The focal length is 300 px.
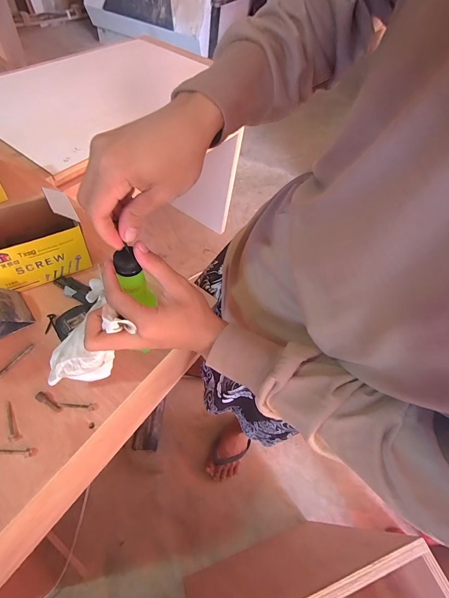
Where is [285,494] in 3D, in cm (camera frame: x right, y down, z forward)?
(20.5, 67.3, 108.9)

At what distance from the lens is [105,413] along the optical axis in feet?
1.329

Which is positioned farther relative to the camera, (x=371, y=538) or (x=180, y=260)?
(x=180, y=260)

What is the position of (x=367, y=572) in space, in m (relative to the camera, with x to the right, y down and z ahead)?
(0.238, 0.459, 0.546)

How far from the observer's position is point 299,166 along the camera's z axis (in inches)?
85.29

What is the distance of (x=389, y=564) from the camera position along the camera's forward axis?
55.4 cm

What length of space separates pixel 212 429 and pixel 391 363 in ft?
3.375

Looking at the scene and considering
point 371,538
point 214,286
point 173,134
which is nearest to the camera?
point 173,134

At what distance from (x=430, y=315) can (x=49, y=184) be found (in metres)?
0.755

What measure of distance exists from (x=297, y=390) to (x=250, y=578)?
63.7cm

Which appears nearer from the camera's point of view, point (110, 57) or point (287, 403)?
point (287, 403)

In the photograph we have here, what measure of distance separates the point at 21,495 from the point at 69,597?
0.869 metres

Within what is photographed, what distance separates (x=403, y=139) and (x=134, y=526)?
47.57 inches

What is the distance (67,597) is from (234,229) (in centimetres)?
170.8

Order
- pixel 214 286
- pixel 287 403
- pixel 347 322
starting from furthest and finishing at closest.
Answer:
pixel 214 286 → pixel 287 403 → pixel 347 322

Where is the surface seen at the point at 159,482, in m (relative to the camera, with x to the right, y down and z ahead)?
(-0.229, 0.630, 1.046)

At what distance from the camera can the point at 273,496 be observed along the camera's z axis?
1087 mm

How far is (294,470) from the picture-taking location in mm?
1141

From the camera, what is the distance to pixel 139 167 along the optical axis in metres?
0.231

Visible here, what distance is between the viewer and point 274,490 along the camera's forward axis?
109.8 cm

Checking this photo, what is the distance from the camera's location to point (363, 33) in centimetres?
28.4

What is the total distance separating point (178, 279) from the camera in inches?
12.36

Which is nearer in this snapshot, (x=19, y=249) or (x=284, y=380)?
(x=284, y=380)
